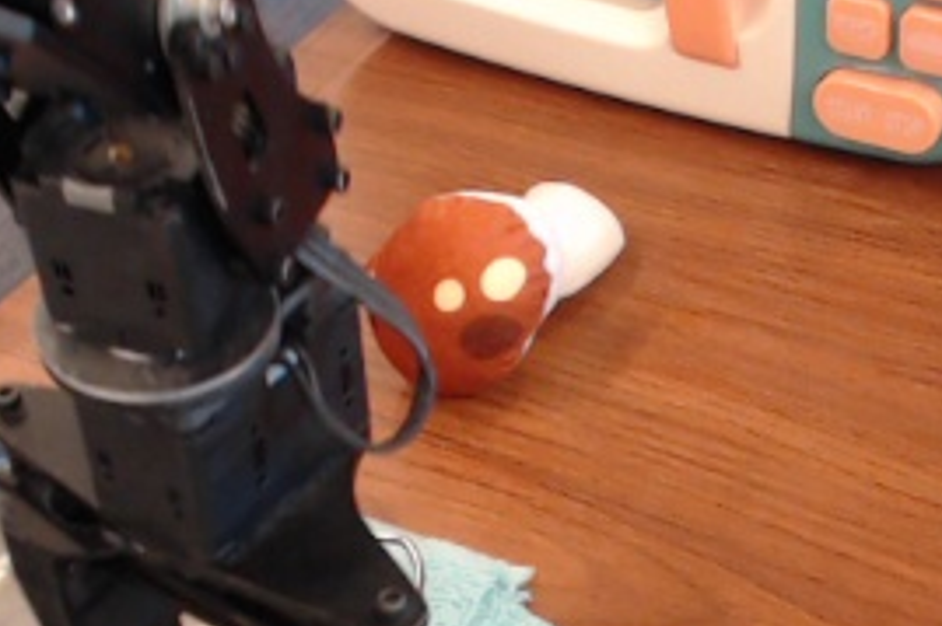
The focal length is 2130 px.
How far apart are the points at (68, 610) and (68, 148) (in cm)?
11.5
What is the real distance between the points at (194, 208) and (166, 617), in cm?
13.8
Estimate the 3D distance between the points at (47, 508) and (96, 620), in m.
0.03
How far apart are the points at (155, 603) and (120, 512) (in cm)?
6.0
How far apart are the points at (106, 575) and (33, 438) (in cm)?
3.5
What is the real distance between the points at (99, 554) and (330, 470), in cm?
5.3
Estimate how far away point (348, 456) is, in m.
0.40
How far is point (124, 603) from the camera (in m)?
0.43
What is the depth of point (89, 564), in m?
0.41
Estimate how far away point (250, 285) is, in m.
0.36
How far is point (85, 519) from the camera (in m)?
0.41
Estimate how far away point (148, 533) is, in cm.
38.2
